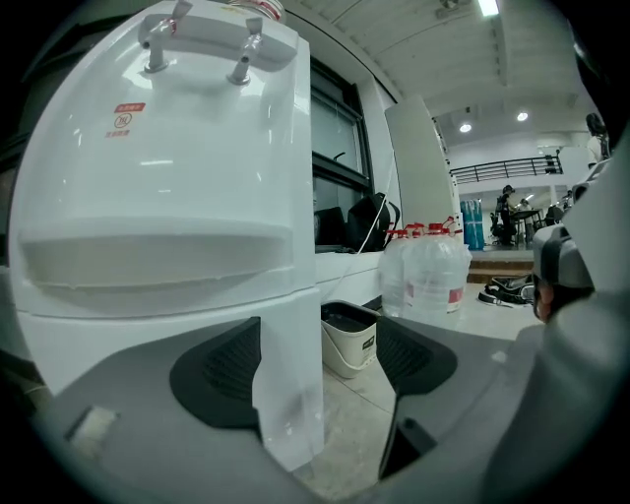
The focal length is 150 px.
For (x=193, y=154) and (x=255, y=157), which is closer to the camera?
(x=193, y=154)

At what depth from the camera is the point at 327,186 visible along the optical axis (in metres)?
1.224

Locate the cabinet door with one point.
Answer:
[287, 395]

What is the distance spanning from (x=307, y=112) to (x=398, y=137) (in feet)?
4.897

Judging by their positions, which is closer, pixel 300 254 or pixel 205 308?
pixel 205 308

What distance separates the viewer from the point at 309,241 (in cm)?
13.9

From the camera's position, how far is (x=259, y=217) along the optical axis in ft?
0.421

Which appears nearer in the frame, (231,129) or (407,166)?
(231,129)

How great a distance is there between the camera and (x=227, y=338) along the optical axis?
0.183 feet

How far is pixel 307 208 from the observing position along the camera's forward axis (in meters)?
0.137

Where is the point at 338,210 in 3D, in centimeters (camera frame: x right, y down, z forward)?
(19.8, -36.0, 132.6)

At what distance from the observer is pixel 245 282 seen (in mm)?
99

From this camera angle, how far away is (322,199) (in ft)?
3.909

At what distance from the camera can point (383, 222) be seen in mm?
871

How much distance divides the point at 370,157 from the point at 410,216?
729 millimetres

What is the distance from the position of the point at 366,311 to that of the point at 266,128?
22.05 inches

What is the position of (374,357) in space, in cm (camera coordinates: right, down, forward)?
(19.0, 35.5, 40.5)

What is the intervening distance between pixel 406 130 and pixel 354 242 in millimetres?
1168
